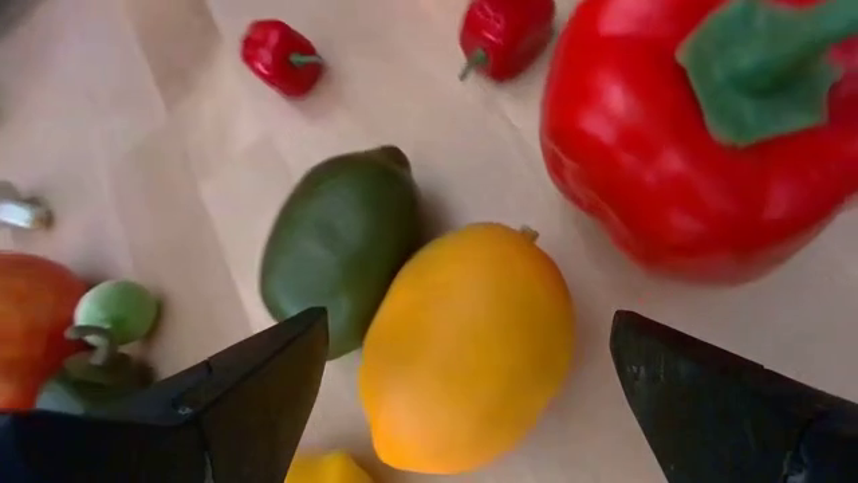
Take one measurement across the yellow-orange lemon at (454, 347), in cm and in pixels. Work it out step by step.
True size ≈ 5.7 cm
Opposite edges: (367, 330), (567, 370)
Size in pixels = √((567 − 367)² + (370 − 330)²) = 204 px
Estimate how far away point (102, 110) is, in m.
0.269
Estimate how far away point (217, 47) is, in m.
0.249
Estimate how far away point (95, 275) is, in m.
0.235
